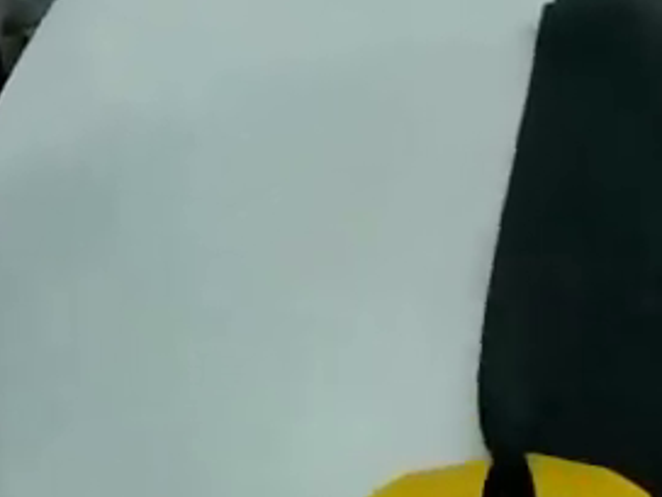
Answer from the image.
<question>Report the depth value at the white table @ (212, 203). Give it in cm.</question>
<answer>About 21.0 cm.</answer>
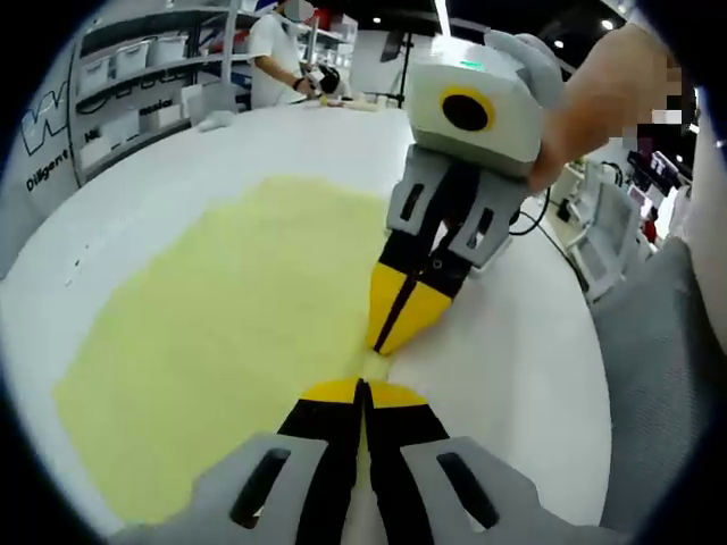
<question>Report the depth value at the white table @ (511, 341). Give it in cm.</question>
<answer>About 15.5 cm.</answer>
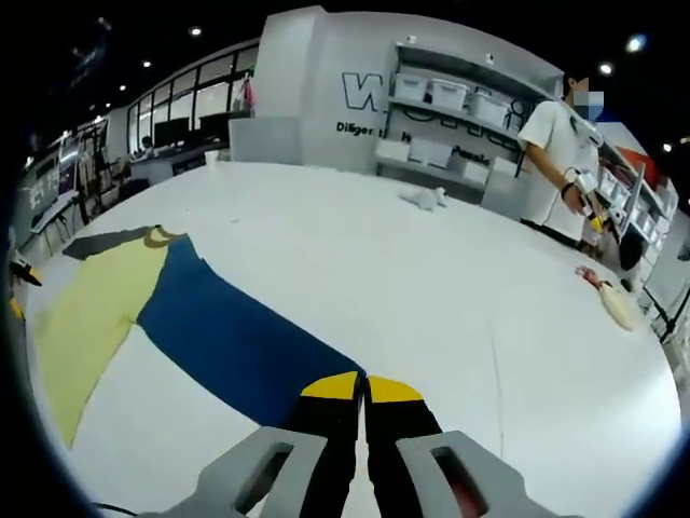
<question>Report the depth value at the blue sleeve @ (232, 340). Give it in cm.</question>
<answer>About 21.1 cm.</answer>
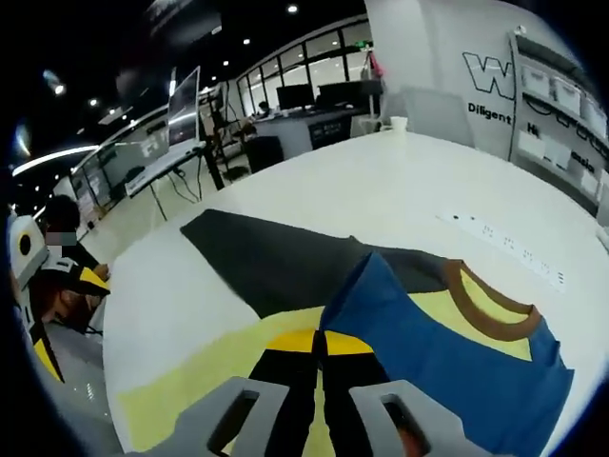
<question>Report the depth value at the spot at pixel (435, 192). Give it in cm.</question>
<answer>About 32.9 cm.</answer>
